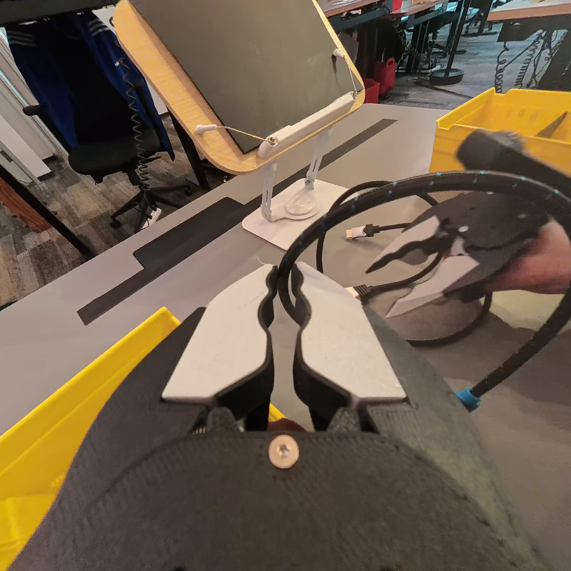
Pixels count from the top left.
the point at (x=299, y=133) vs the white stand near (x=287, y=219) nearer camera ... The point at (x=299, y=133)
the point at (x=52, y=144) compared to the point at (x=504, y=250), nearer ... The point at (x=504, y=250)
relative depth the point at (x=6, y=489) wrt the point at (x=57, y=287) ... -26.6 centimeters
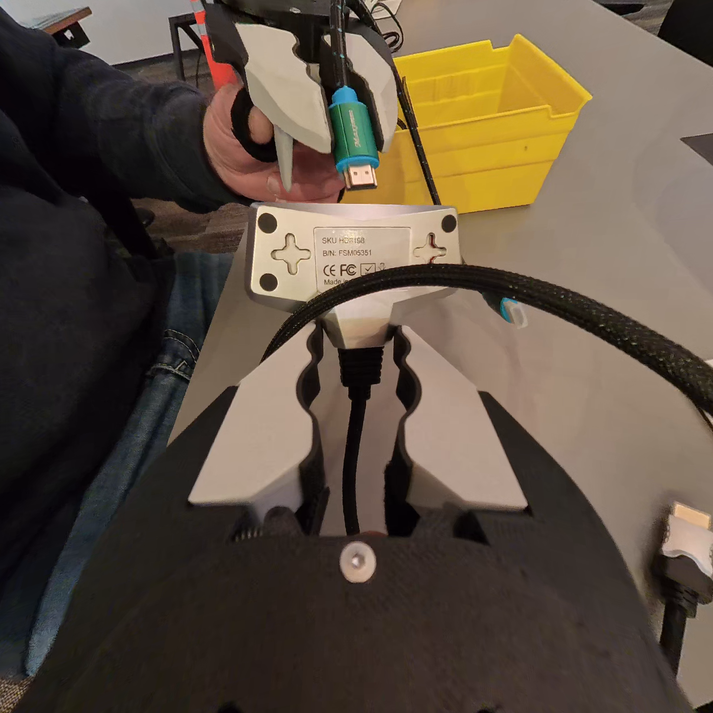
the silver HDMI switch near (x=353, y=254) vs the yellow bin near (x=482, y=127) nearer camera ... The silver HDMI switch
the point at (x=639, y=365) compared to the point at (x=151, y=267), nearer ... The point at (x=639, y=365)
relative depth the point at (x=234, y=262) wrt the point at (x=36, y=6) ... -249.3 centimeters
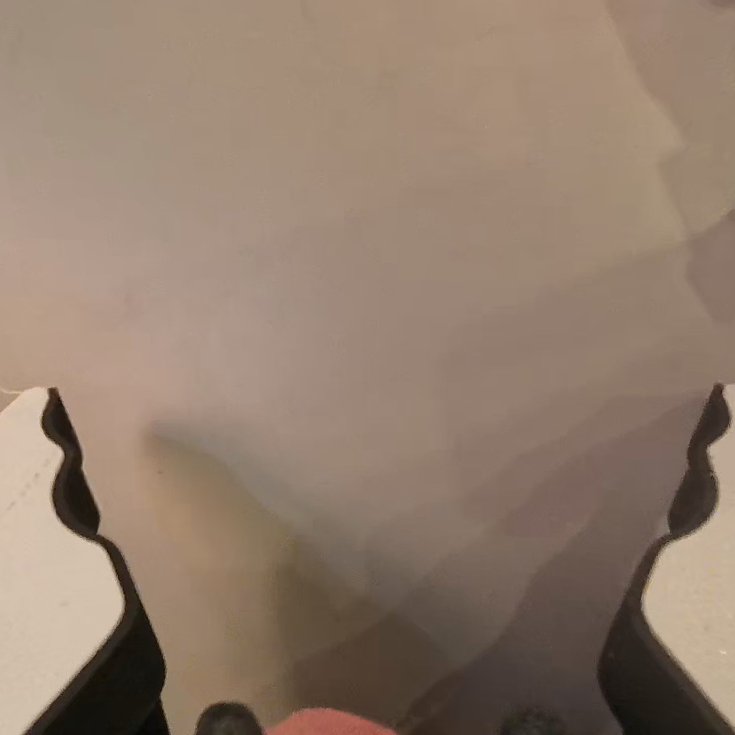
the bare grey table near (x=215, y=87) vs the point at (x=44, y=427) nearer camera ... The point at (x=44, y=427)
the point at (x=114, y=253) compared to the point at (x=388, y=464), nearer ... The point at (x=388, y=464)
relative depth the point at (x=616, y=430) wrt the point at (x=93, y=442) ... -2.0 centimeters
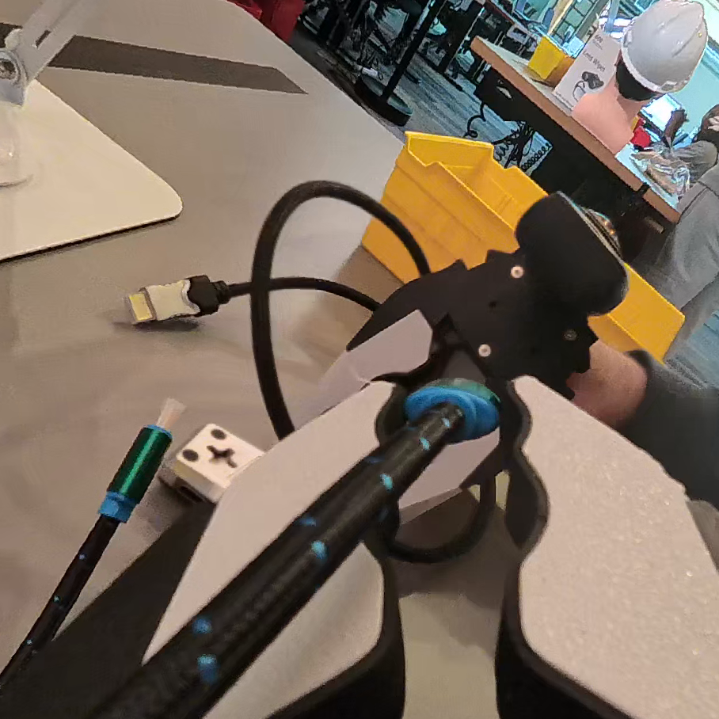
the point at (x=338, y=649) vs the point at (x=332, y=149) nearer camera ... The point at (x=338, y=649)
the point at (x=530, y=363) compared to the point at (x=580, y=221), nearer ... The point at (x=580, y=221)
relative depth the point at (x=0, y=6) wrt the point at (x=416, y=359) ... 24.7 centimeters
